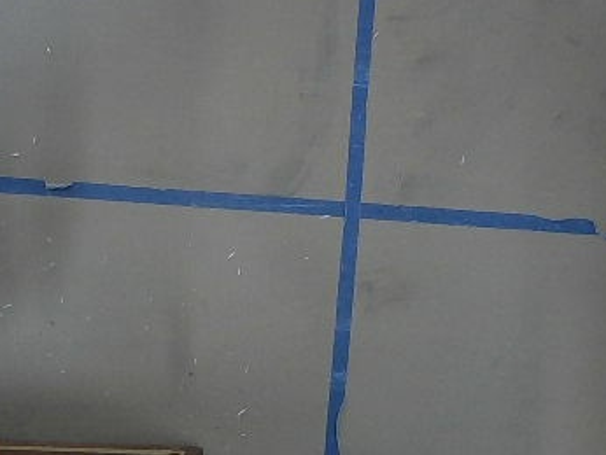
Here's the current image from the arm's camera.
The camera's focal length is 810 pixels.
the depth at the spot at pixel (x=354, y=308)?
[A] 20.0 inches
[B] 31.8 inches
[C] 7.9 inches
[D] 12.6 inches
A
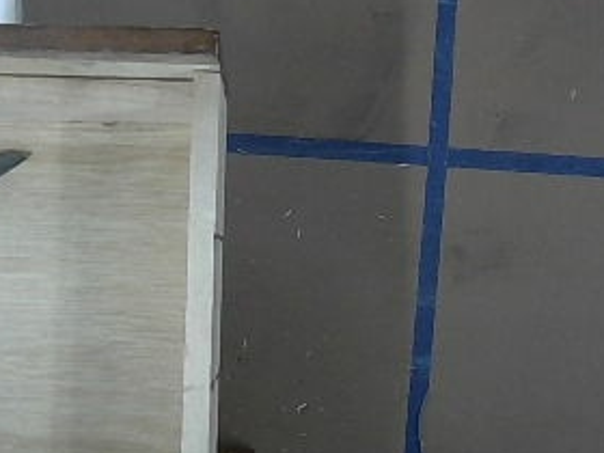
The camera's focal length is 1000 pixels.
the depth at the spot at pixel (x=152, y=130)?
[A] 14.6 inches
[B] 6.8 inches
A
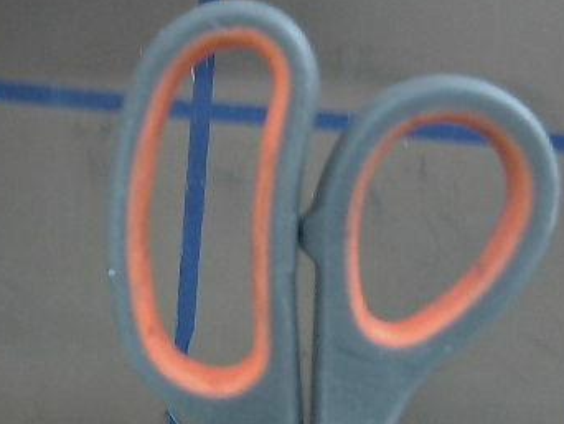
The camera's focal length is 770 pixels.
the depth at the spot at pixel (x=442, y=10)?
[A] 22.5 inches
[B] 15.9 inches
B
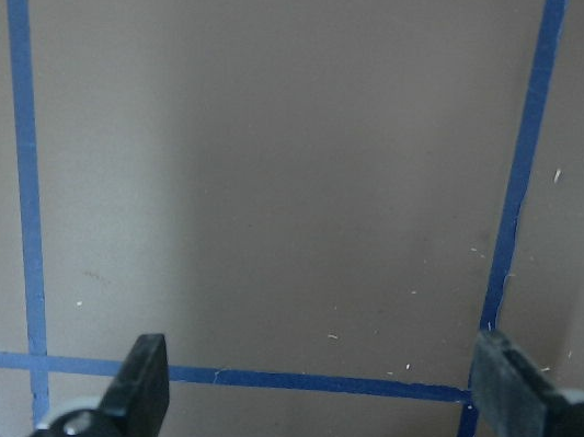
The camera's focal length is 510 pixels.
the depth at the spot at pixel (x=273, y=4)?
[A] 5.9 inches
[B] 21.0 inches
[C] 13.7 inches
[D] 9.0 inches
D
